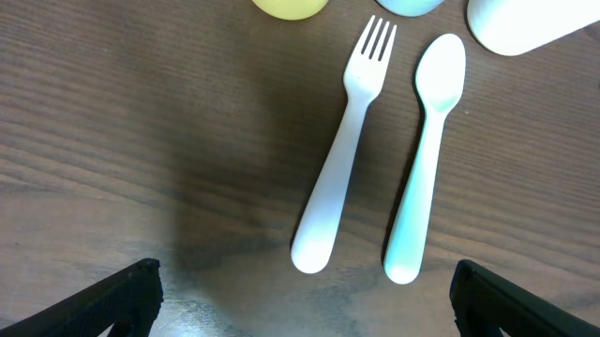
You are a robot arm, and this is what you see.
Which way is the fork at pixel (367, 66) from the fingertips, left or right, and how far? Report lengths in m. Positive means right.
0.042
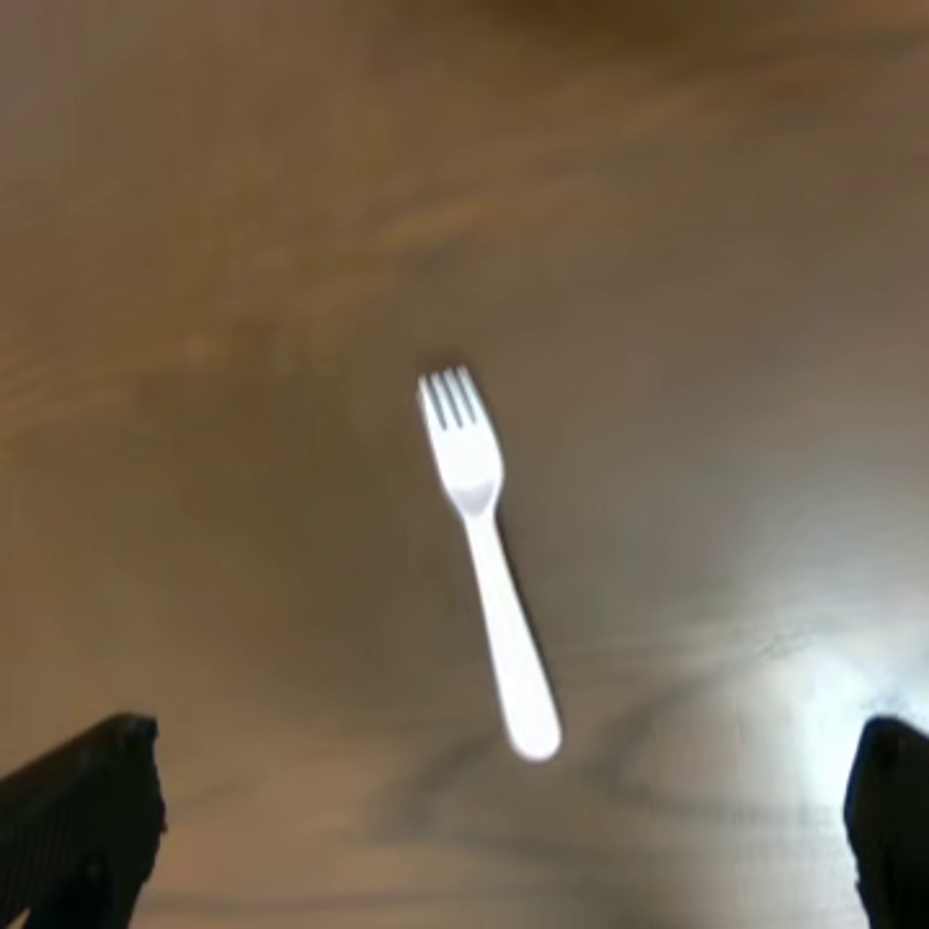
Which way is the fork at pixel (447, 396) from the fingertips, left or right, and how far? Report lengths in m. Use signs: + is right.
-0.016
